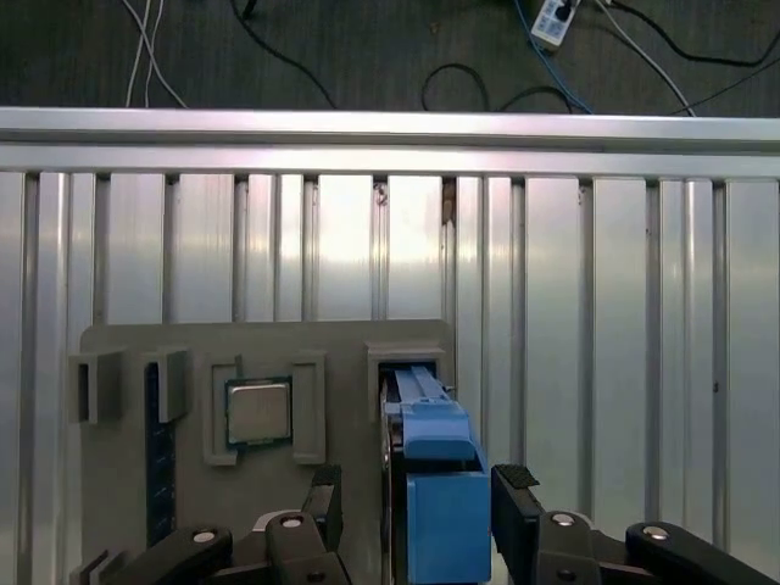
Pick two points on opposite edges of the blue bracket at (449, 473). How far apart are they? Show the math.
True span ≈ 2.1 cm
Opposite edges: (407, 479), (487, 469)
Span in pixels = √((487 − 407)² + (479 − 469)²) = 81 px
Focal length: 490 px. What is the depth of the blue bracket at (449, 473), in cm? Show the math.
Distance = focal length × true span ÷ span in pixels = 490 × 2.1 ÷ 81 = 12.7 cm
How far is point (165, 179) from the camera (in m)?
0.278
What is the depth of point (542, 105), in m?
1.131
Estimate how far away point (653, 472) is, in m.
0.281
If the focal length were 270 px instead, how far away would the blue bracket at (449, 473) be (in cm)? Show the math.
Distance = focal length × true span ÷ span in pixels = 270 × 2.1 ÷ 81 = 7.0 cm
